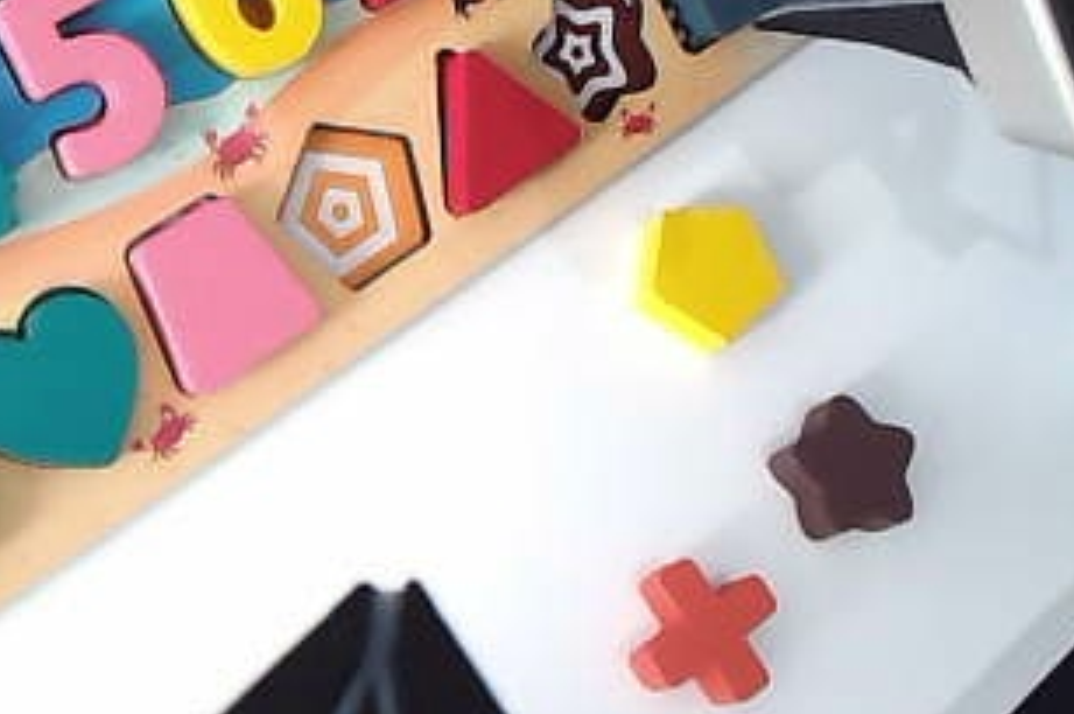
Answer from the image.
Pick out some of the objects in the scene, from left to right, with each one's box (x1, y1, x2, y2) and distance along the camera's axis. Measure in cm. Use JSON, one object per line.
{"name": "pink trapezoid block", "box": [126, 196, 322, 392], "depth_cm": 32.5}
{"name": "red triangle block", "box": [437, 49, 581, 217], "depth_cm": 35.7}
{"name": "red cross block", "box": [630, 560, 777, 704], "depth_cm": 34.9}
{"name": "yellow pentagon block", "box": [637, 206, 787, 350], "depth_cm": 37.5}
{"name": "brown star block", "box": [766, 396, 917, 539], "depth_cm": 37.2}

